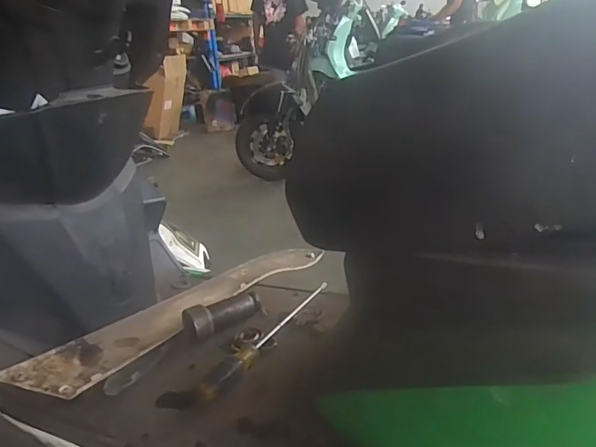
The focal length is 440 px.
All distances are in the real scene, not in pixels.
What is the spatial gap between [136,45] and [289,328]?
1.649 ft

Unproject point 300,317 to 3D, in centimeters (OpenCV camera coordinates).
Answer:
(0.5, 15.3, 72.5)

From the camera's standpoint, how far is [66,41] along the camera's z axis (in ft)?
1.834

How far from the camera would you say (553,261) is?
0.963 feet

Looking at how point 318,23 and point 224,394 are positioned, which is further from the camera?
point 318,23

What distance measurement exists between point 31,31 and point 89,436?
52.4 cm

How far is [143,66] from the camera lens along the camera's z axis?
2.388 ft

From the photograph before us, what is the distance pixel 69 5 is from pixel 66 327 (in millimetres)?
478

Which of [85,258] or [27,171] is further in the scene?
[85,258]

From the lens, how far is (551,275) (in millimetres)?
294

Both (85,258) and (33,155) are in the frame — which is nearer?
(33,155)

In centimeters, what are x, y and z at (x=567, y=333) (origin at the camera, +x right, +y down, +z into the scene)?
(17.4, 7.1, 28.7)

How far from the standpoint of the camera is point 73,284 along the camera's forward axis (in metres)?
0.711

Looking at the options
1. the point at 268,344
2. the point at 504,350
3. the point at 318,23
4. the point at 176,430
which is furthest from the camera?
the point at 318,23

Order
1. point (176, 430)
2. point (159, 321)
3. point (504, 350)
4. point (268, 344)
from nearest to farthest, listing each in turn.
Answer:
1. point (504, 350)
2. point (176, 430)
3. point (268, 344)
4. point (159, 321)

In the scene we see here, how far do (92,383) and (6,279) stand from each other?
0.220 m

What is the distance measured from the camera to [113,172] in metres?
0.733

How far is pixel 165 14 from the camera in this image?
726 millimetres

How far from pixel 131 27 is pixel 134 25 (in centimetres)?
1.1

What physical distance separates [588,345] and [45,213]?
69.4cm

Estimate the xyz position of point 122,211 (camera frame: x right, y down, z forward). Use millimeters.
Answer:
(-302, -20, 761)

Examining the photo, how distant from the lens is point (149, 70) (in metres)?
0.749

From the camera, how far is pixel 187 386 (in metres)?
0.637
